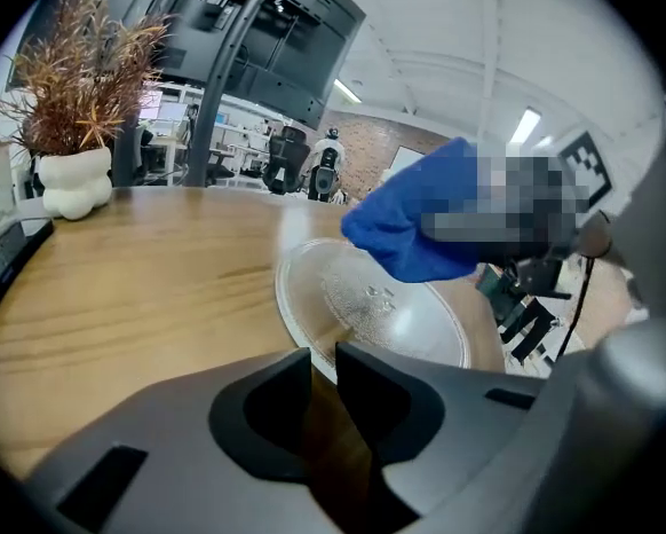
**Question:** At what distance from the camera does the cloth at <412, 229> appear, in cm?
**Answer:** 16.2 centimeters

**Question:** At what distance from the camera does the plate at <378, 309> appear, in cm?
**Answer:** 18.6 centimeters

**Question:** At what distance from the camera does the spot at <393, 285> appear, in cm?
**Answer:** 24.3 centimeters

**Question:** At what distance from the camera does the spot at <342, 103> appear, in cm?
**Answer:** 334.4 centimeters

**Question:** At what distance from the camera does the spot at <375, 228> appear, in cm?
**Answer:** 16.6 centimeters

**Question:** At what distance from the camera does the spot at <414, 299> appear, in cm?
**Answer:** 23.3 centimeters

